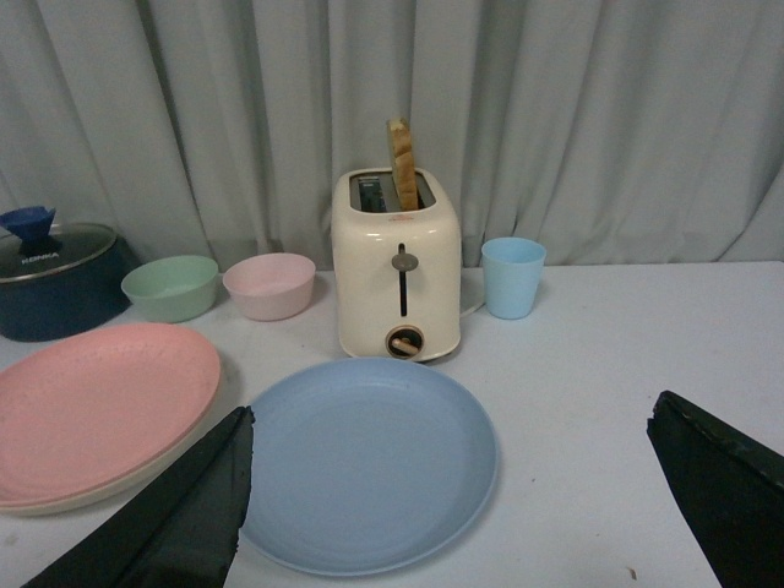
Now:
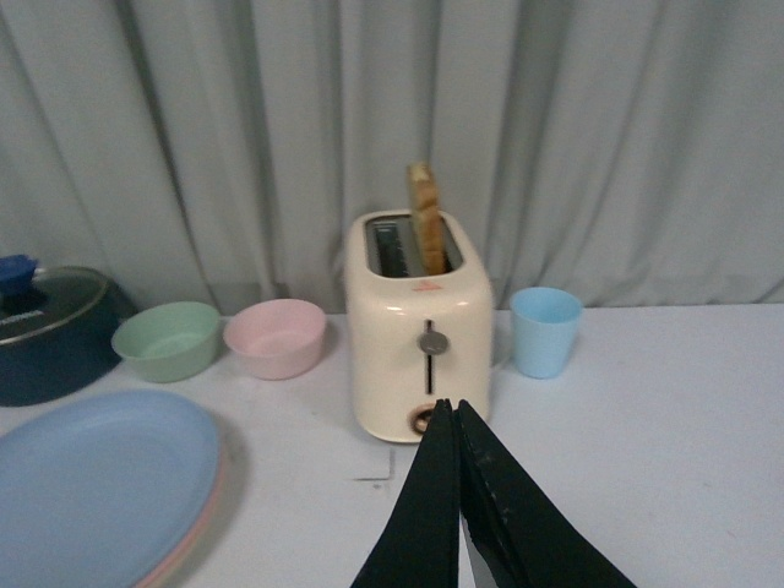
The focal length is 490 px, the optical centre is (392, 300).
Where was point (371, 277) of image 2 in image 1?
[353, 212]
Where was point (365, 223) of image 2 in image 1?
[351, 177]
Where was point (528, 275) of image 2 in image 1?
[501, 231]
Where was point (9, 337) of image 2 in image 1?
[26, 274]
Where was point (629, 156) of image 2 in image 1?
[587, 118]
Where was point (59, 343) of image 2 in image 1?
[73, 283]
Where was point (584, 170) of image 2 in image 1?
[548, 131]
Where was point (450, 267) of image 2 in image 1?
[423, 206]
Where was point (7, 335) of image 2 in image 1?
[26, 272]
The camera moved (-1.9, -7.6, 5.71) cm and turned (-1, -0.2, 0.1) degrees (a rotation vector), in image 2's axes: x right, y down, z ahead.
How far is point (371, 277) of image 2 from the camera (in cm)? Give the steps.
Same point in image 1: (353, 212)
Lens distortion: small
Without the rotation = (353, 212) rotated by (1, 0.2, -0.1) degrees = (354, 203)
Shift in y = 203 − 277 = -74 px
Pixels from centre = 203 − 300 = -97 px
Depth = (focal length × move down − pixels from centre × move ahead) ÷ shift = (490 × (-7.6) − (-97) × 5.71) ÷ (-74) = (-3724 − (-553.87)) ÷ (-74) = -3170.13 ÷ (-74) = 42.8 cm
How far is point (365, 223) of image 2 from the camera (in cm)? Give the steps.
Same point in image 1: (351, 177)
Lens distortion: small
Without the rotation = (351, 177) rotated by (1, 0.2, -0.1) degrees = (352, 168)
Shift in y = 168 − 223 = -55 px
Pixels from centre = 168 − 300 = -132 px
Depth = (focal length × move down − pixels from centre × move ahead) ÷ shift = (490 × (-7.6) − (-132) × 5.71) ÷ (-55) = (-3724 − (-753.72)) ÷ (-55) = -2970.28 ÷ (-55) = 54.0 cm
